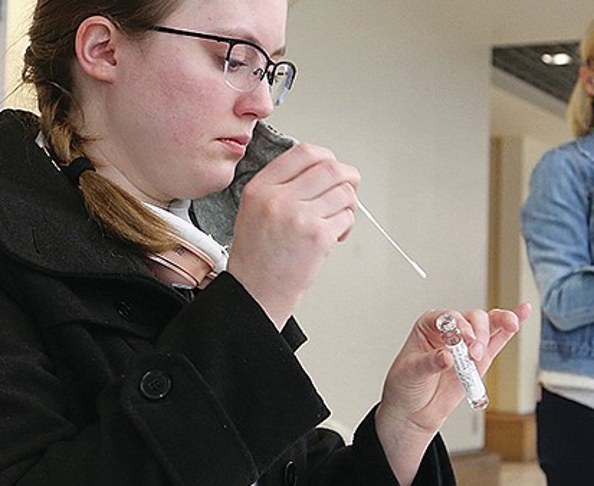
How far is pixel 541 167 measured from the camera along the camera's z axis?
9.04 feet

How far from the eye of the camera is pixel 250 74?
1.19m

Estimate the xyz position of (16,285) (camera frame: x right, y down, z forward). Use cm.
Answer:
(-22, 3, 108)

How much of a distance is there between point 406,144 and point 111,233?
223 inches

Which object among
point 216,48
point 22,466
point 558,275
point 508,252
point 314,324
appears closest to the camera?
point 22,466

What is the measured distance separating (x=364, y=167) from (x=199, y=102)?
5056 millimetres

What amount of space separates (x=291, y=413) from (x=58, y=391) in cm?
19

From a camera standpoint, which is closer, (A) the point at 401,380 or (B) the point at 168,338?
(B) the point at 168,338

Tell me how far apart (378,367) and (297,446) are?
499 centimetres

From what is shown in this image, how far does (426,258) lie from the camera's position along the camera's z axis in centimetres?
703

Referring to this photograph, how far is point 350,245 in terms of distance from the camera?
236 inches

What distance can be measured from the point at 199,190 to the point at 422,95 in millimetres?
5827

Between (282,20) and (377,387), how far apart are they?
5.05 m

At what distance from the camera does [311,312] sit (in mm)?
5582

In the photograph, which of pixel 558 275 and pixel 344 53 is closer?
pixel 558 275

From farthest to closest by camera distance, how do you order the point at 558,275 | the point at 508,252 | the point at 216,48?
the point at 508,252 → the point at 558,275 → the point at 216,48

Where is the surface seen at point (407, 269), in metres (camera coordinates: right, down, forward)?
(0.53, 0.13, 6.46)

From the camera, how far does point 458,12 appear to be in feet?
24.0

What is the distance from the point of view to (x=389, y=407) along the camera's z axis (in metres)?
1.26

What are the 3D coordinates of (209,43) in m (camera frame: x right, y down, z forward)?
(-0.08, -0.17, 1.18)

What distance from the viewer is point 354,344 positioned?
19.6 feet

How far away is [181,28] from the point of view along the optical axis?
118cm

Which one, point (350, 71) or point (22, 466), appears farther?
point (350, 71)
